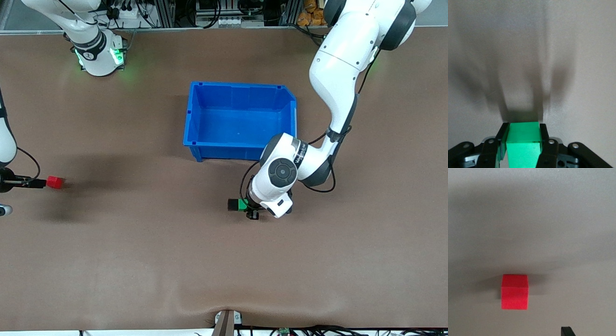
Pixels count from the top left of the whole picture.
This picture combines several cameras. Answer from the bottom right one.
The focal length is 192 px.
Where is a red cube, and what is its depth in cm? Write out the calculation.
Position in the image: (514, 291)
Opposite edges: (514, 274), (514, 309)
Span in the image = 309 - 274 = 35 px
True span ≈ 4.8 cm
Distance = focal length · true span / span in the image = 192 · 4.8 / 35 = 26.3 cm
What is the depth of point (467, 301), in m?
0.289
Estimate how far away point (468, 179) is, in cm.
22.2
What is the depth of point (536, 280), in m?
0.276
